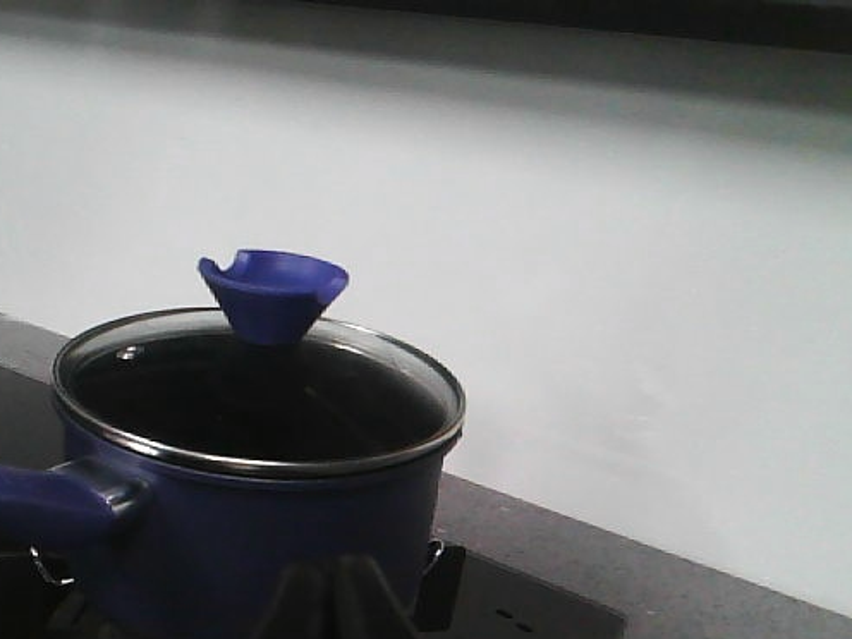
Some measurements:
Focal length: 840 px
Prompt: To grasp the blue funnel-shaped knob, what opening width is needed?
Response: My estimate is 47 mm.

